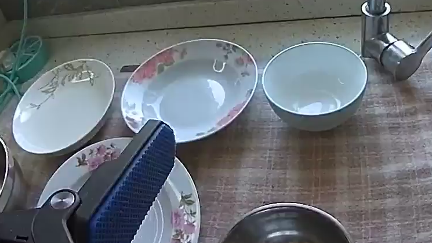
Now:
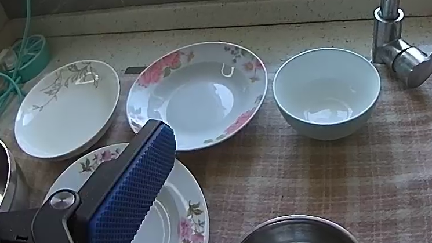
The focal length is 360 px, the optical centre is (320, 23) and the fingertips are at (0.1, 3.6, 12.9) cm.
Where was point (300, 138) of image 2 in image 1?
[290, 131]
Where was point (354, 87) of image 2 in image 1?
[342, 79]
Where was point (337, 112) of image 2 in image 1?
[326, 104]
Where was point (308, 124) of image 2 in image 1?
[295, 115]
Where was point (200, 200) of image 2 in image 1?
[192, 191]
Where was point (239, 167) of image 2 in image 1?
[231, 159]
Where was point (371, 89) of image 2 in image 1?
[358, 80]
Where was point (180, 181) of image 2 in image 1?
[173, 173]
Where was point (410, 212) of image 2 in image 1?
[398, 201]
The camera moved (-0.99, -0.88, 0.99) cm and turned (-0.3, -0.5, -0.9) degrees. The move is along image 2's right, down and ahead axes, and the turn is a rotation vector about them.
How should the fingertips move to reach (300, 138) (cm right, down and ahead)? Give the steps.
Match in image 1: (290, 131)
Lens distortion: too large to triangulate
Depth by eye ≈ 37.7 cm
Right of the camera ≈ -2.2 cm
Down from the camera ≈ 12.6 cm
Offset = (right, down, depth) − fingertips = (-2.2, 12.6, 37.7) − (0.1, 3.6, 12.9) = (-2.3, 9.0, 24.8) cm
Is that point where the fingertips would close? no
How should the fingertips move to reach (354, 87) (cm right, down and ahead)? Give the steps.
Match in image 1: (342, 79)
Lens distortion: small
With the camera's turn undone = (342, 79) rotated by (0.3, 0.5, 0.9) degrees = (344, 77)
Shift in x = 344 − 354 = -10 px
Pixels from centre = 344 − 320 = 24 px
Depth = (focal length × move right − pixels from centre × move ahead) ÷ shift = (360 × (-0.99) − 24 × 0.99) ÷ (-10) = (-356.4 − 23.76) ÷ (-10) = -380.16 ÷ (-10) = 38.0 cm
Right of the camera ≈ 3.7 cm
Down from the camera ≈ 6.9 cm
Offset = (right, down, depth) − fingertips = (3.7, 6.9, 38.0) − (0.1, 3.6, 12.9) = (3.6, 3.3, 25.1) cm
Is that point where the fingertips would close? no
